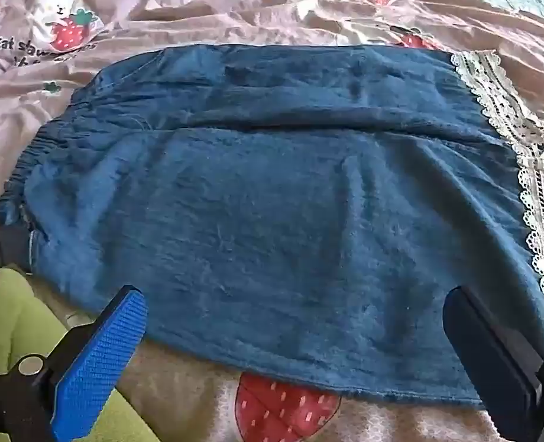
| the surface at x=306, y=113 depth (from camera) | 29 cm. |
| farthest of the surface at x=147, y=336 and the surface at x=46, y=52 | The surface at x=46, y=52. |
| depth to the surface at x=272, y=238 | 23 cm. |
